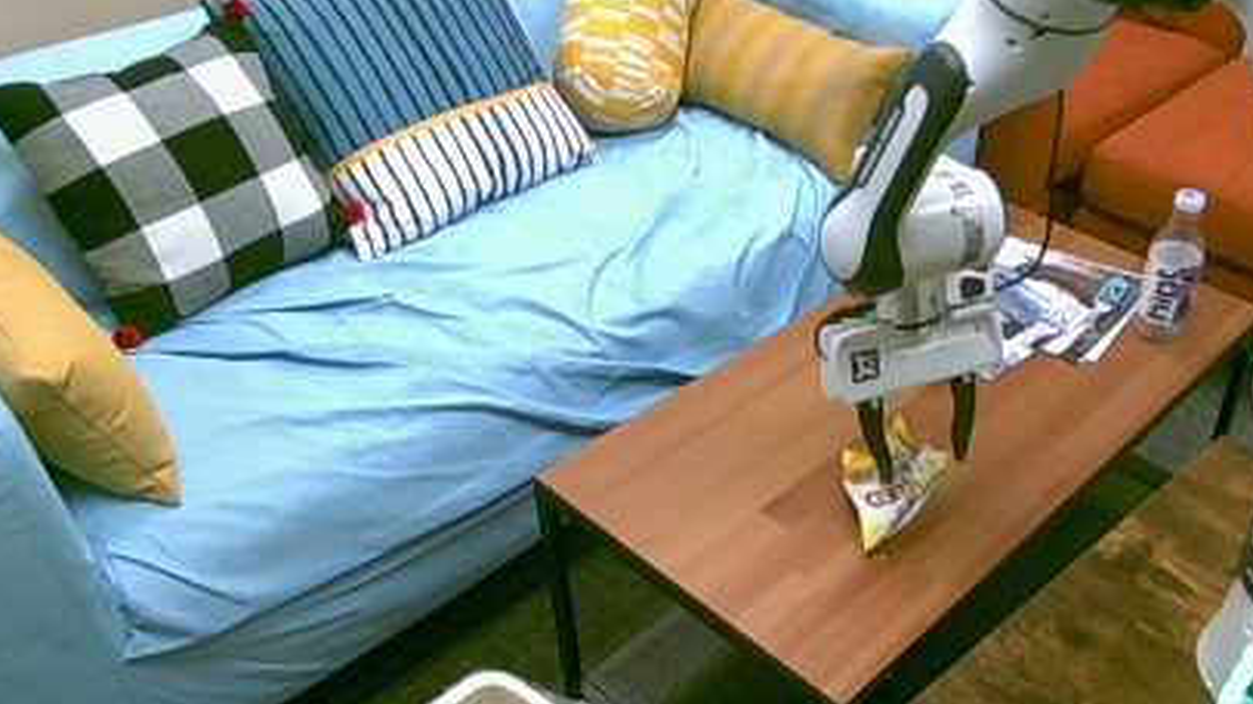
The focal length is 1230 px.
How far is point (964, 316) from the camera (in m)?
1.253
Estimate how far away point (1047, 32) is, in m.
0.919
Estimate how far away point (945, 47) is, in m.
0.960
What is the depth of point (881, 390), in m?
1.233
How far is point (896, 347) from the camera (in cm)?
123.3
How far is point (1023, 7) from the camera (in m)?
0.912
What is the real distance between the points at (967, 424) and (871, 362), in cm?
14.1
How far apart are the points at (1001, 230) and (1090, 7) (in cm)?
26.0
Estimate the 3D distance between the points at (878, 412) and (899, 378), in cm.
4.1
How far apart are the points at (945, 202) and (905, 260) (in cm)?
6.8
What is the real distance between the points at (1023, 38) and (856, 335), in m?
0.376
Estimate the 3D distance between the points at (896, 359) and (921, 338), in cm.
3.5
